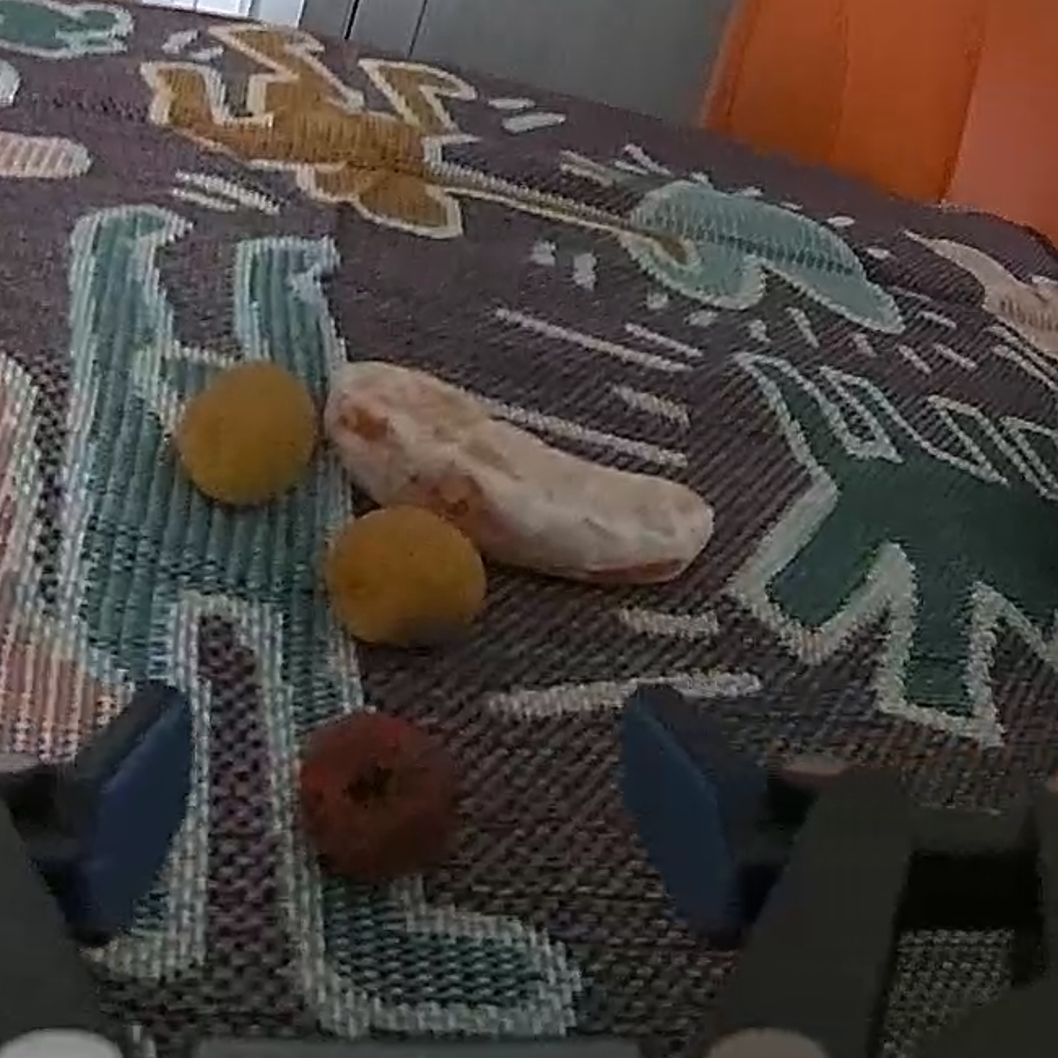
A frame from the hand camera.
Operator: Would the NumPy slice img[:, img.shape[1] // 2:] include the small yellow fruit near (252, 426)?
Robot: no
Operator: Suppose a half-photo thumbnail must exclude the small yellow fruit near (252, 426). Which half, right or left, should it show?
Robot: right
